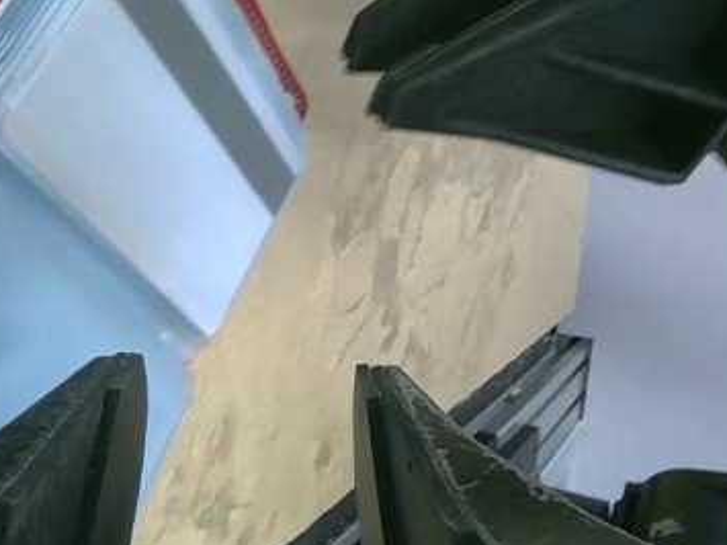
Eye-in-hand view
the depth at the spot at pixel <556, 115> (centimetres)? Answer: approx. 21.3 cm
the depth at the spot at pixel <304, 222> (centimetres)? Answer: approx. 27.7 cm
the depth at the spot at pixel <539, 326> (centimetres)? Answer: approx. 61.8 cm
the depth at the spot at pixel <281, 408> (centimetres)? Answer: approx. 28.3 cm
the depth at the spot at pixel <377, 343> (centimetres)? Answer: approx. 34.9 cm
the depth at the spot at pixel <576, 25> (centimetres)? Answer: approx. 19.4 cm
